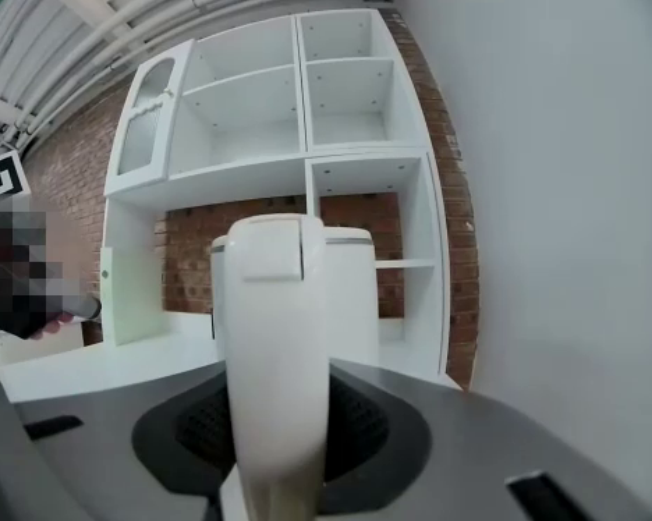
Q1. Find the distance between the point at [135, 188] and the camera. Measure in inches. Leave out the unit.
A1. 18.5

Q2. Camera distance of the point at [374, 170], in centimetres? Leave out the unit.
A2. 52.1

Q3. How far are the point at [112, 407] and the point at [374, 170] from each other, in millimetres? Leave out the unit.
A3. 588

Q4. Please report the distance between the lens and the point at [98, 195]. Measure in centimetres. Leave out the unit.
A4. 80.3

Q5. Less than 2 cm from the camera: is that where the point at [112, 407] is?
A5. no

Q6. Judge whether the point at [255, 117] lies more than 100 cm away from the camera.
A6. no

